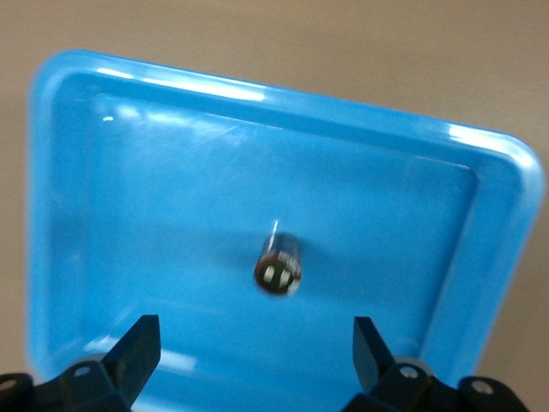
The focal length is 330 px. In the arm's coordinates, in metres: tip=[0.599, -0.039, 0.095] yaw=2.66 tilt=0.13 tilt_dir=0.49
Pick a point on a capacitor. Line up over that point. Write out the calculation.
Capacitor: pixel (279, 264)
Spot straight below the gripper: (265, 298)
Error right in the picture ≈ 0.010 m
Error up in the picture ≈ 0.022 m
Picture right, in the arm's axes = (cos(yaw), sin(yaw)) = (cos(2.66), sin(2.66)) = (-0.886, 0.463)
Picture up, in the arm's axes = (-sin(yaw), cos(yaw)) = (-0.463, -0.886)
Move = error right × picture right + error up × picture up = 0.010 × (-0.886, 0.463) + 0.022 × (-0.463, -0.886) = (-0.019, -0.015) m
New position = tip + move = (0.599, -0.039) + (-0.019, -0.015) = (0.580, -0.054) m
Length of the move = √((-0.019)² + (-0.015)²) = 0.024 m
Lined up to begin with (within 0.02 m)? 0.024 ≥ 0.02, so no
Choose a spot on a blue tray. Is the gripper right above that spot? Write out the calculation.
Blue tray: pixel (77, 215)
Spot straight below the gripper: (265, 298)
Error right in the picture ≈ -0.149 m
Error up in the picture ≈ 0.042 m
Picture right, in the arm's axes = (cos(yaw), sin(yaw)) = (cos(2.66), sin(2.66)) = (-0.886, 0.463)
Picture up, in the arm's axes = (-sin(yaw), cos(yaw)) = (-0.463, -0.886)
Move = error right × picture right + error up × picture up = -0.149 × (-0.886, 0.463) + 0.042 × (-0.463, -0.886) = (0.113, -0.106) m
New position = tip + move = (0.599, -0.039) + (0.113, -0.106) = (0.712, -0.145) m
Length of the move = √(0.113² + (-0.106)²) = 0.155 m
Lined up (within 0.02 m)? 0.155 ≥ 0.02, so no
